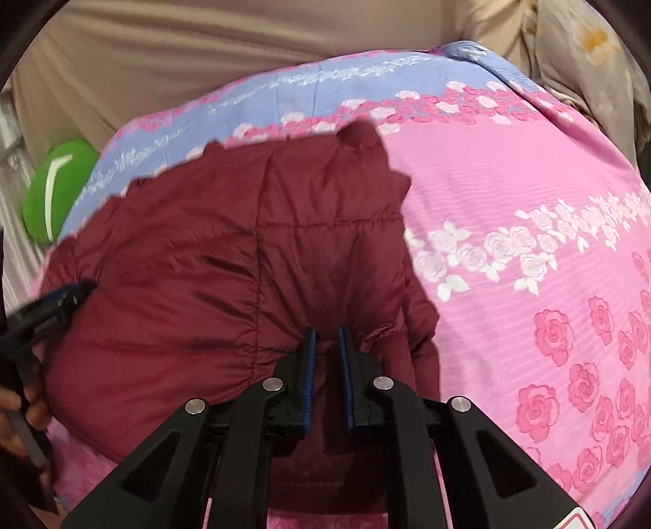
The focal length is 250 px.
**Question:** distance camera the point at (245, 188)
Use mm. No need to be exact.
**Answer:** 157 mm

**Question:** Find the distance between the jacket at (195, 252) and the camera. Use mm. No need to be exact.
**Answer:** 143 mm

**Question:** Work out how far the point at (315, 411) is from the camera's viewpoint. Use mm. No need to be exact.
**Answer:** 95 mm

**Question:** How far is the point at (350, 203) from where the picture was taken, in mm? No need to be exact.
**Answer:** 137 mm

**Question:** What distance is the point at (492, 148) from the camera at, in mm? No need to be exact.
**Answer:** 219 mm

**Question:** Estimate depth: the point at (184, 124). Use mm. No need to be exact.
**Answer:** 457 mm

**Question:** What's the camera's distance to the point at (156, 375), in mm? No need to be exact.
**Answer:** 111 mm

